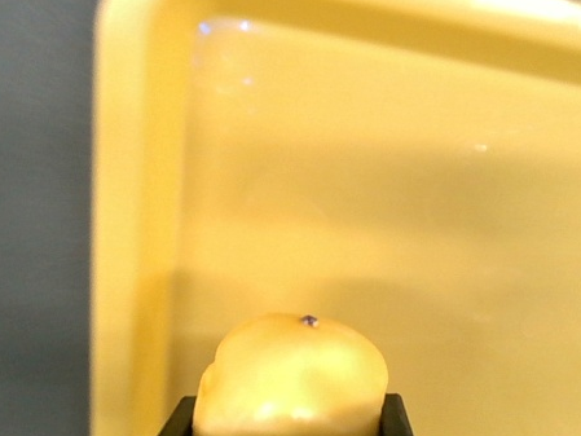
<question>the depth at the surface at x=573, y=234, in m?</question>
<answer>0.220</answer>
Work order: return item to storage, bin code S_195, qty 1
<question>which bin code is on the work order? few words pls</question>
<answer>bin code S_195</answer>
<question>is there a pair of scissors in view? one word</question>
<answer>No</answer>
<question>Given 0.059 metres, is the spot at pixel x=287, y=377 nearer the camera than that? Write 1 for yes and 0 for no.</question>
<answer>0</answer>
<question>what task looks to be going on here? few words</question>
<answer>picking or placing an item at a tray</answer>
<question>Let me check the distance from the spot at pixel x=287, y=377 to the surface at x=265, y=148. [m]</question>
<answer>0.096</answer>
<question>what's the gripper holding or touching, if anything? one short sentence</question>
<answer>It's holding a rounded yellow object with a small dark spot on top.</answer>
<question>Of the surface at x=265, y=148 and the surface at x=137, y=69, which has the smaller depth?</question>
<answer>surface at x=137, y=69</answer>
